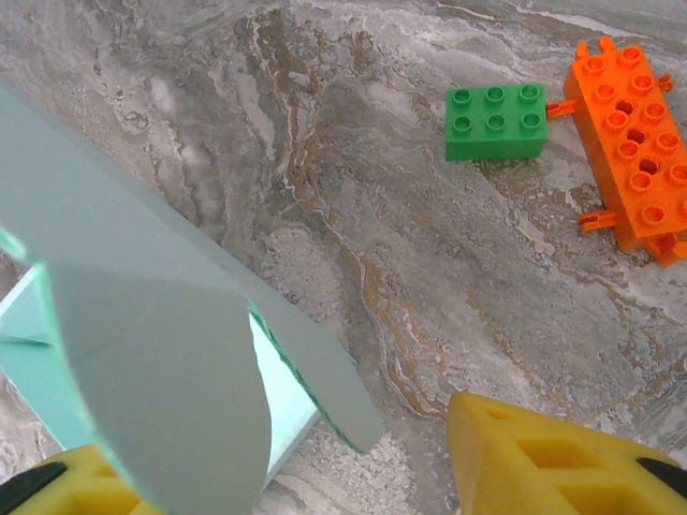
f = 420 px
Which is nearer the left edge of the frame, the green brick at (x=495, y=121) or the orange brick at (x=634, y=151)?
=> the green brick
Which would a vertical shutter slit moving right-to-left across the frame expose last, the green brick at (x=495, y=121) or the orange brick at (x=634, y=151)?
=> the green brick
